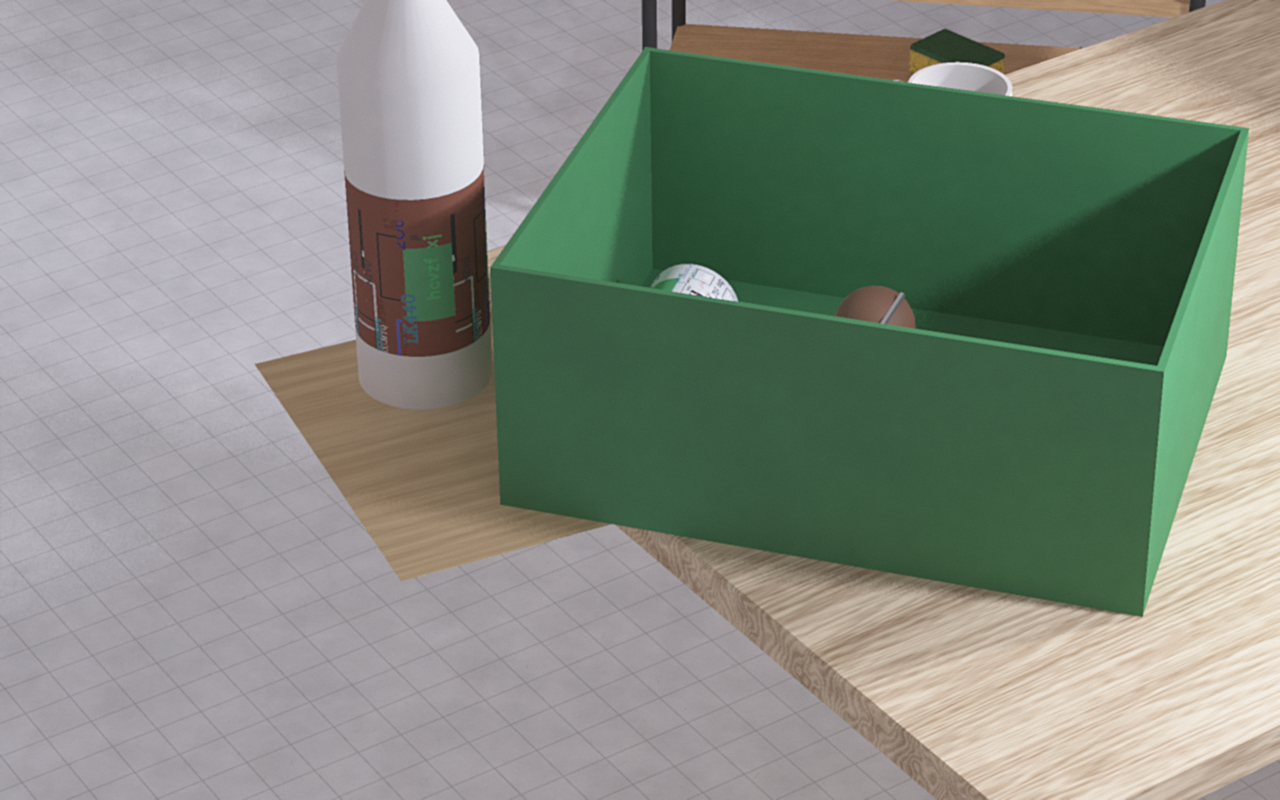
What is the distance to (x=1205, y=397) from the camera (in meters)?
2.066

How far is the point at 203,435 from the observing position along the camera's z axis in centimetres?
320.7

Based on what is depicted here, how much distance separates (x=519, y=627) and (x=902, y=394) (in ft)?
3.609

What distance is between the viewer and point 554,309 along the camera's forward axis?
6.342ft

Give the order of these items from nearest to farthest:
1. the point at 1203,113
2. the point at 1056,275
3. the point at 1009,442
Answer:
the point at 1009,442 < the point at 1056,275 < the point at 1203,113

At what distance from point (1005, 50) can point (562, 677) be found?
998 mm

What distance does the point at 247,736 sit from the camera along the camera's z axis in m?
2.811

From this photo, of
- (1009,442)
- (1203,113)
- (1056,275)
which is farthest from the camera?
(1203,113)

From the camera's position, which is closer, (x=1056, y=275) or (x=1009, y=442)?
(x=1009, y=442)

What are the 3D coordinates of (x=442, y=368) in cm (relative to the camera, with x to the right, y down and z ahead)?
(-12.7, -2.0, 210.2)

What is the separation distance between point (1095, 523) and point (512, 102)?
6.502 feet

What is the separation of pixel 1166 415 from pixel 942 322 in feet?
1.120

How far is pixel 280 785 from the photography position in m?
2.755

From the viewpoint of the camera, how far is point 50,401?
10.703ft

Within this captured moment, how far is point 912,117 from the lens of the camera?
6.991 ft

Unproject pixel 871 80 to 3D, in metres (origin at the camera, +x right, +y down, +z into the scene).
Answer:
(0.150, -0.207, 2.126)

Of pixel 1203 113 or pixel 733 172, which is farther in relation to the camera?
pixel 1203 113

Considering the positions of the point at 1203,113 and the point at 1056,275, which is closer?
the point at 1056,275

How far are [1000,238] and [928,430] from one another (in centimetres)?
29.9

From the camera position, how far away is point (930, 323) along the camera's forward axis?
2.191 meters

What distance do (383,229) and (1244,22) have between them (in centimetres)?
84.4

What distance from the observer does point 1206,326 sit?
6.576 ft

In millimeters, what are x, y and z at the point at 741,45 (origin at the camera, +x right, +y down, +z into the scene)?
(109, -382, 3528)
